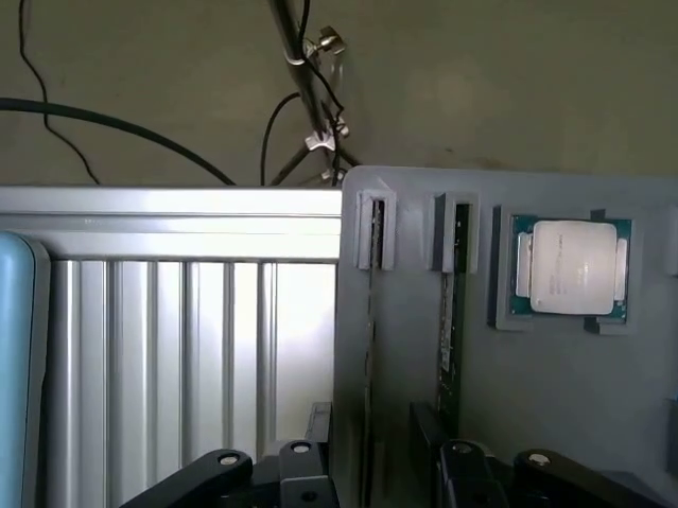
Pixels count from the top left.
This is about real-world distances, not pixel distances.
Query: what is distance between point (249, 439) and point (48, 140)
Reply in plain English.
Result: The distance is about 1.165 meters.
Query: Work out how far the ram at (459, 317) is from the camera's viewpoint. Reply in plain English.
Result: Estimated at 0.186 meters.
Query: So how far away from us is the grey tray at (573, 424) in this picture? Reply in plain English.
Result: Roughly 0.199 meters.
